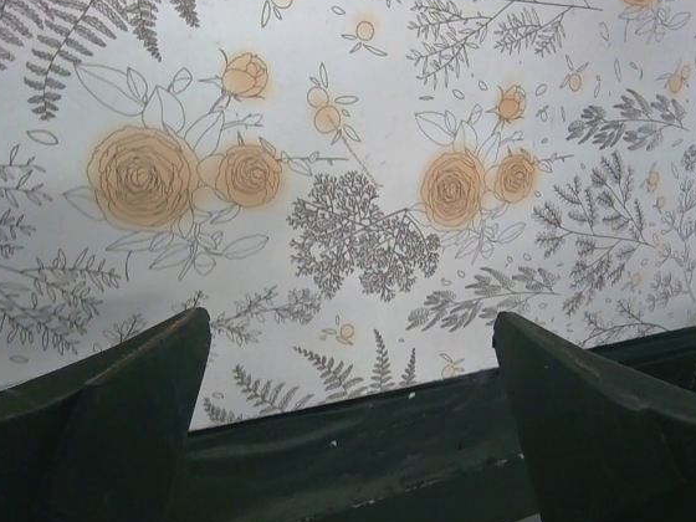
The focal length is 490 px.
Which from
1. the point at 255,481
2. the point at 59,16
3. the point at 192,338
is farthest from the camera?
the point at 255,481

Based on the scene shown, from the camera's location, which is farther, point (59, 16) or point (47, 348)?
point (47, 348)

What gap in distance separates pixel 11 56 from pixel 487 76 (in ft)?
0.66

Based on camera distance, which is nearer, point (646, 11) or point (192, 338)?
point (192, 338)

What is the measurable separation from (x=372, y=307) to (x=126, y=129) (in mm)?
136

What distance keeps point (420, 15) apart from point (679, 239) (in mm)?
257

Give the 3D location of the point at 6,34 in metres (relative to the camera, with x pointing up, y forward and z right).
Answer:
(0.076, 0.163, -0.114)

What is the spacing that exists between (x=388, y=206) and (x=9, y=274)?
15.9 centimetres

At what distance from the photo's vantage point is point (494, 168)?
0.852ft

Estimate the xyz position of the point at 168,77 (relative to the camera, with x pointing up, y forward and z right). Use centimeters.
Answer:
(7.0, 18.6, -6.8)

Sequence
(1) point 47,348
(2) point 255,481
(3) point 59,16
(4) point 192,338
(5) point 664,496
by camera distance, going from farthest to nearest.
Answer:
1. (2) point 255,481
2. (1) point 47,348
3. (3) point 59,16
4. (4) point 192,338
5. (5) point 664,496

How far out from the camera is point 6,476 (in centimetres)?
6.5

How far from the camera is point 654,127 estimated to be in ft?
1.00

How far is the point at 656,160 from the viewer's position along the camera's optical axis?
1.029 ft

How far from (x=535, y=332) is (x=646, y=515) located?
0.172ft

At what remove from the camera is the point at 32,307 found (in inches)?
7.26

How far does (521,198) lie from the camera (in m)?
0.27

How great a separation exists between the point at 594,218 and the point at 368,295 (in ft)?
0.53

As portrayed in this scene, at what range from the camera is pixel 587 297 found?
0.32m

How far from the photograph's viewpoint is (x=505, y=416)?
0.31 metres

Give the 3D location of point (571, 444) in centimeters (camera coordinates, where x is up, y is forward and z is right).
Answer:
(-3.7, 9.8, 4.6)

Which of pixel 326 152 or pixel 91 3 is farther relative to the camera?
pixel 326 152

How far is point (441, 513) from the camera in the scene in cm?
30.2
